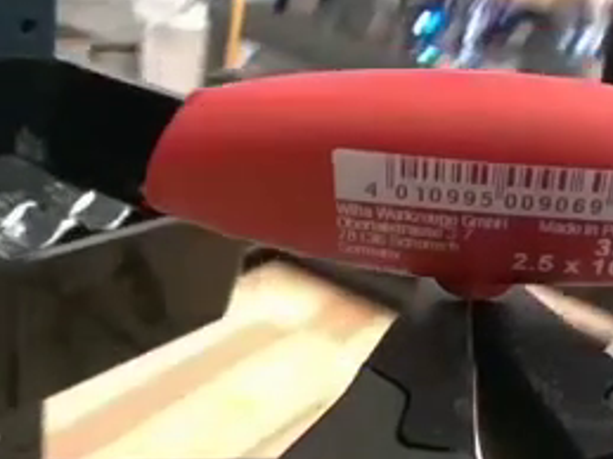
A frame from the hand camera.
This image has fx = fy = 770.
whether point (467, 422) is farther from the viewer than point (375, 197)
no

the depth at point (590, 216), in cm?
about 8.1 cm

Point (152, 273) — depth, in cm?
about 20.4 cm

how far point (152, 273) from point (3, 325)
(Unit: cm)
about 3.9 cm

what is distance of point (74, 117) to the camera
(Unit: cm)
about 27.6 cm

Is point (405, 143) out past 10 cm from the camera?
no

Depth of point (3, 325) from the viewer, in cm?
about 17.7 cm

